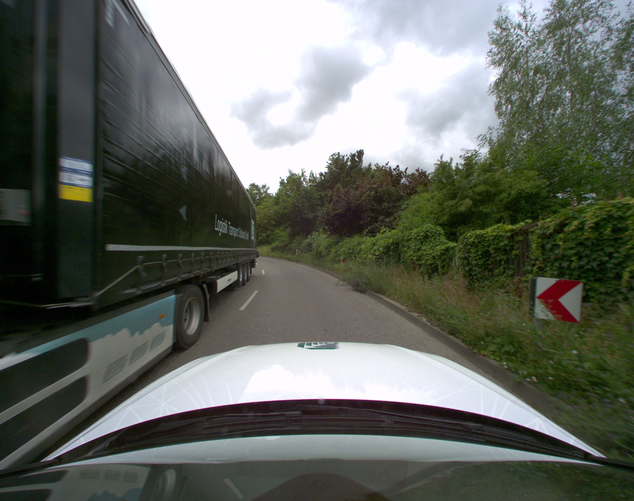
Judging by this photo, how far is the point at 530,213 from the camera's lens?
819 centimetres

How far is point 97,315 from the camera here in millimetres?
2133

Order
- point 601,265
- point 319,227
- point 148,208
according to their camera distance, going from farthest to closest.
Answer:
point 319,227
point 601,265
point 148,208

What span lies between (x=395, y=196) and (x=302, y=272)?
23.7 feet

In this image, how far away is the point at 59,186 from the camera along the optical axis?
1776 mm

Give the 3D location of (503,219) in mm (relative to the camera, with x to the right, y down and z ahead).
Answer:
(5950, -985, 8016)

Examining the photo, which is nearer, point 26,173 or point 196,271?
point 26,173

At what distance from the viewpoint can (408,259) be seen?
8041 mm

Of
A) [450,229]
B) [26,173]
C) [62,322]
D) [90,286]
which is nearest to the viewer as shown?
[26,173]

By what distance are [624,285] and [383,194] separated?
33.9 feet

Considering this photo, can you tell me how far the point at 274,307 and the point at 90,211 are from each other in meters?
5.02

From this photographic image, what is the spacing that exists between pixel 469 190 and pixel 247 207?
8.20 meters

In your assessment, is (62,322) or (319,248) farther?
(319,248)

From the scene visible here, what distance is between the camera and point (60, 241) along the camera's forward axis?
1795 millimetres

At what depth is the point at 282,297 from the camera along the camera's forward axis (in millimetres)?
8117

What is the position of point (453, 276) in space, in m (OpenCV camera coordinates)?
(3.39, 0.63, 6.26)

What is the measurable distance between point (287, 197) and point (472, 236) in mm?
27394

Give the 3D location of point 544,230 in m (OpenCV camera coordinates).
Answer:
(3.28, -0.28, 3.64)

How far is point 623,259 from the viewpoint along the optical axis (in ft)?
9.14

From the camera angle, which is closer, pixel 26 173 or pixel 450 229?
pixel 26 173

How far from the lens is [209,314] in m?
5.00

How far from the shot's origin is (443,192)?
7.77 metres

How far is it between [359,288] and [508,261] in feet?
15.5
